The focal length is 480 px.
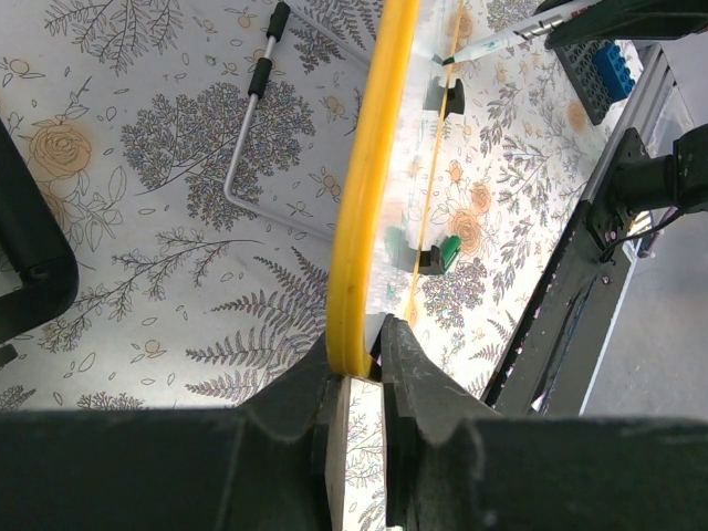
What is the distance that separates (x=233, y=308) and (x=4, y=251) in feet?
0.390

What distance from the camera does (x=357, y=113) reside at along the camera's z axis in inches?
14.53

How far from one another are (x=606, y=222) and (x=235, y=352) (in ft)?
1.551

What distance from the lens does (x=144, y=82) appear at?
0.283m

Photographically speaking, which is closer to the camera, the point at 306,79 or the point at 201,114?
the point at 201,114

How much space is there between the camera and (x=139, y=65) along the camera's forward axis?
0.927ft

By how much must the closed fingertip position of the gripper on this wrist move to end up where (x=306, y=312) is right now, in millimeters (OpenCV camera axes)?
(-37, 12, 179)

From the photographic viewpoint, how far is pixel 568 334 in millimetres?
503

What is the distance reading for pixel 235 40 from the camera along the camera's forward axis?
1.042 feet

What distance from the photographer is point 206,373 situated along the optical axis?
0.941 feet

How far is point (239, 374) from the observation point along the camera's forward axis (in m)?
0.297

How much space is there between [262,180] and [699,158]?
47.0 centimetres

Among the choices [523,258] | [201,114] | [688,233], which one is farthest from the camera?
[688,233]

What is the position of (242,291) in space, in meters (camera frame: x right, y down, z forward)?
(-0.070, 0.016, 0.304)

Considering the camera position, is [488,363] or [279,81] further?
[488,363]

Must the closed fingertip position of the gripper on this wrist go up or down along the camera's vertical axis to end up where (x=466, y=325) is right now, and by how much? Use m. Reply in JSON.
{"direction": "down", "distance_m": 0.033}

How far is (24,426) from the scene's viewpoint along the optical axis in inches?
1.35

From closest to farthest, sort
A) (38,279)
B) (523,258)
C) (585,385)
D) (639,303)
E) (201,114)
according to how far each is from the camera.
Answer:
1. (38,279)
2. (201,114)
3. (523,258)
4. (585,385)
5. (639,303)

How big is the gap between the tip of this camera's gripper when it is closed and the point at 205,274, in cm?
17.2

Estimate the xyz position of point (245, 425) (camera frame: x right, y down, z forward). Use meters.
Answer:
(-0.009, 0.013, 0.038)

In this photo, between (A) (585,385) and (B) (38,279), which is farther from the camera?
(A) (585,385)

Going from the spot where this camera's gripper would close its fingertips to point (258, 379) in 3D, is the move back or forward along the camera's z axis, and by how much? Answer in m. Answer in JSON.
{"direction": "forward", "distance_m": 0.155}

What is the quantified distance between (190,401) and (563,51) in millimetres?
542

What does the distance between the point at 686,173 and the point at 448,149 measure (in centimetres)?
29.0

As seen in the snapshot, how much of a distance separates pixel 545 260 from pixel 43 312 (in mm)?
442

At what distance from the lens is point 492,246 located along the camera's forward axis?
1.473 ft

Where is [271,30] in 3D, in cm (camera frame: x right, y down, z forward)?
(-5.6, -16.0, 32.7)
